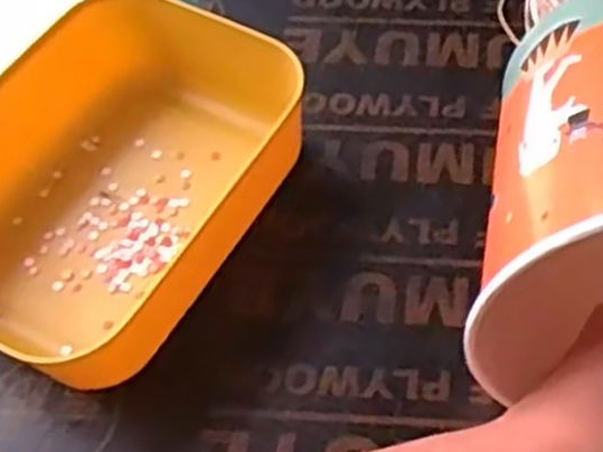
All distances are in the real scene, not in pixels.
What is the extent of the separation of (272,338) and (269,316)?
0.49 inches

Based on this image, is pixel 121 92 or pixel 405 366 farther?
pixel 121 92

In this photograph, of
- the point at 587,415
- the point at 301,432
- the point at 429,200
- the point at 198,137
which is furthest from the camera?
the point at 198,137

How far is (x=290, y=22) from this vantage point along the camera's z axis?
1.737 ft

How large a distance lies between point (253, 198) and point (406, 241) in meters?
0.079

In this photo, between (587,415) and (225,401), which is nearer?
(587,415)

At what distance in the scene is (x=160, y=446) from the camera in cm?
39.4

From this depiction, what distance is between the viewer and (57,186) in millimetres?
482

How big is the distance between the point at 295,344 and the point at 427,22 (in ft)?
0.722

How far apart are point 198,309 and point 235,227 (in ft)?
0.144

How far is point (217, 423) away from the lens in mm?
394

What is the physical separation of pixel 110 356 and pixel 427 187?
0.180 meters

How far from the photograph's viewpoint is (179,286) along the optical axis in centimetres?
38.9

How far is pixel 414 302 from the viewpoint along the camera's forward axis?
41.1 centimetres

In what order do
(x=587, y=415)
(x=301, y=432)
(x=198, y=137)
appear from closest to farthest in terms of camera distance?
1. (x=587, y=415)
2. (x=301, y=432)
3. (x=198, y=137)

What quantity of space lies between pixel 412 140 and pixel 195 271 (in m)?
0.145

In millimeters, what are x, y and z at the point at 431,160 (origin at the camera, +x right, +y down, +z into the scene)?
(70, -35, 458)

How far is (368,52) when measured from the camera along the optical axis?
50.8 cm

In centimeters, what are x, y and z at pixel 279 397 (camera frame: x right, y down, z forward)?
(-0.9, 7.8, 39.8)

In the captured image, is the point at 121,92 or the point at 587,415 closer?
the point at 587,415

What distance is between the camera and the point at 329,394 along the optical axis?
396 millimetres

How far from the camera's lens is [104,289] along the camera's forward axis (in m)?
0.440

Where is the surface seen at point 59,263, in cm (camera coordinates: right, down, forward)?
(-11.9, 1.9, 45.1)
